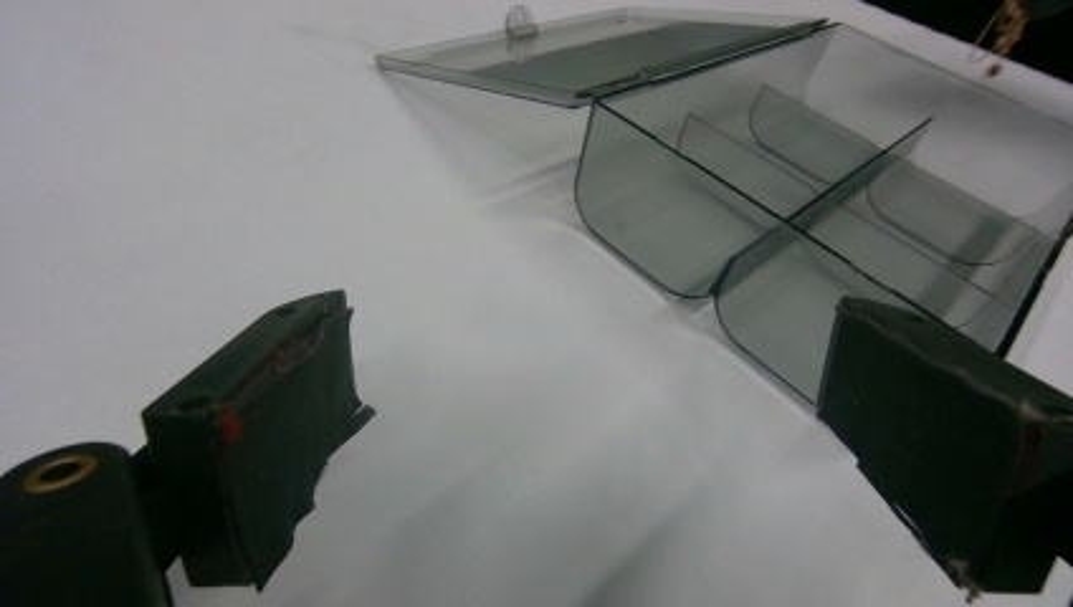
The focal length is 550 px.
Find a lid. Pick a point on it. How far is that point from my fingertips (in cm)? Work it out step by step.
Where the fingertips would meet: at (586, 335), depth ≈ 11.2 cm
Lid: at (497, 59), depth ≈ 26.9 cm
Ahead = object depth - fingertip depth = 26.9 - 11.2 = 15.7 cm
Right of the fingertips ≈ -2.9 cm
Down from the fingertips ≈ -12.6 cm
Straight-line distance = √(ahead² + right² + down²) = √(15.7² + (-2.9)² + (-12.6)²) = 20.3 cm
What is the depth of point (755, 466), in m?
0.139
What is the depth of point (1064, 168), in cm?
22.6
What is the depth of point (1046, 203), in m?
0.233
